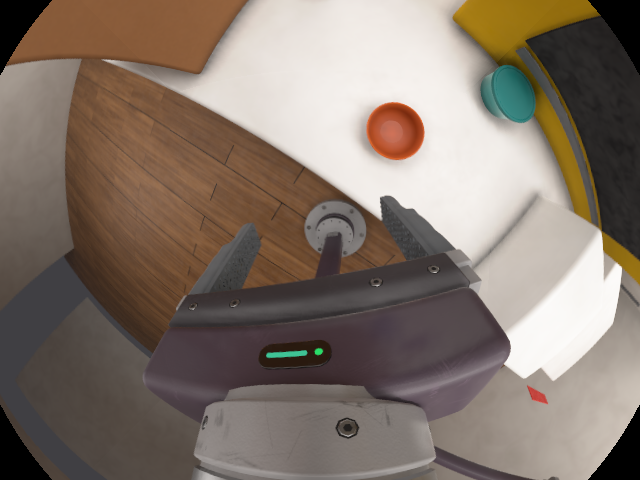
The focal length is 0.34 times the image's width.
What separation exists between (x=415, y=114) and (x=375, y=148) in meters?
0.094

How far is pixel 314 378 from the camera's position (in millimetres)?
42

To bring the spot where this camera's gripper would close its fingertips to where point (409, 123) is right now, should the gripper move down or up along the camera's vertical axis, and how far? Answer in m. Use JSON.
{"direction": "up", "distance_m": 0.193}

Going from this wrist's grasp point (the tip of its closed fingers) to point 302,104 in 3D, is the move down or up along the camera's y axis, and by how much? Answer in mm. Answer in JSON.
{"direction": "up", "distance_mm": 240}

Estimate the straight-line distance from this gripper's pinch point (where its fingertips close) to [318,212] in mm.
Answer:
1036

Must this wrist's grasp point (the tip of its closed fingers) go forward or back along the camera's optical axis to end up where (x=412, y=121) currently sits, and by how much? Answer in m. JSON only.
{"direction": "forward", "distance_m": 0.133}

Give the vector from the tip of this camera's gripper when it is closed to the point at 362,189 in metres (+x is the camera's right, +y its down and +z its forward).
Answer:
(0.086, -0.084, 0.229)

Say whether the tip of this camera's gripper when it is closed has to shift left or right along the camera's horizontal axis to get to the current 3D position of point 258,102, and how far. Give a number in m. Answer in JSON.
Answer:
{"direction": "left", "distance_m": 0.120}

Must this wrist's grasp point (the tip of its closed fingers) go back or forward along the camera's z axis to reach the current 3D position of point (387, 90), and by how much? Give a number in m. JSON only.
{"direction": "forward", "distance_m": 0.133}

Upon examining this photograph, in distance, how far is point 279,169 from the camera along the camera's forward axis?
46.23 inches

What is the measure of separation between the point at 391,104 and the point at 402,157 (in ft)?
0.304

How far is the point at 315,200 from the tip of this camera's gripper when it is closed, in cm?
106.6

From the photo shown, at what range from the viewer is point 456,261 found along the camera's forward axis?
0.079 m

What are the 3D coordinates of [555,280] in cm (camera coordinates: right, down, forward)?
(42.5, 7.3, 21.8)

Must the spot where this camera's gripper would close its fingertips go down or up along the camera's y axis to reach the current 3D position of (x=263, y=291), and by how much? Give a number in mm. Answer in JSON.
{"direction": "down", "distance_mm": 35}

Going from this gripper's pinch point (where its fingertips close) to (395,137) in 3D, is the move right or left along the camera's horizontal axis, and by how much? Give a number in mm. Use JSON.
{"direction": "right", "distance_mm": 141}

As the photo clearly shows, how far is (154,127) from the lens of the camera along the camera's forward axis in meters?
1.119

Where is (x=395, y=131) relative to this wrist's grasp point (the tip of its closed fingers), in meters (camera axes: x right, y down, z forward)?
(0.140, -0.183, 0.161)

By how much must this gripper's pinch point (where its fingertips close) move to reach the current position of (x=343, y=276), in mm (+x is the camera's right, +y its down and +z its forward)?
(10, 28, -110)

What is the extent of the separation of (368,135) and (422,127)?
3.72 inches
